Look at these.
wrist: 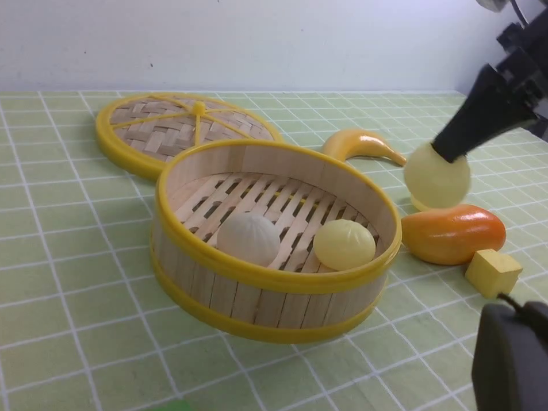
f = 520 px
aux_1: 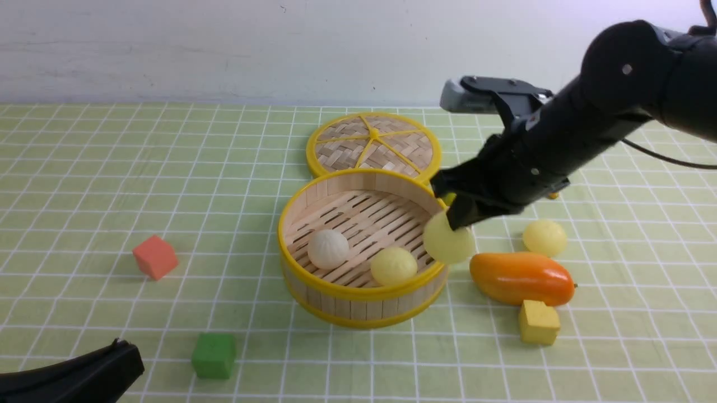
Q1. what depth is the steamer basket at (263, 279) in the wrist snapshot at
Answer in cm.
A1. I'd estimate 37.1 cm.

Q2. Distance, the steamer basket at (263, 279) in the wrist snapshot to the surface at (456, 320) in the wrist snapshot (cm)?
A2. It comes to 20.0 cm.

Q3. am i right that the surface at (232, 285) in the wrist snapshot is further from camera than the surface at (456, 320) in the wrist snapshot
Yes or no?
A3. No

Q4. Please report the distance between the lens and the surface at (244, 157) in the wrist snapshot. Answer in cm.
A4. 54.2 cm from the camera.

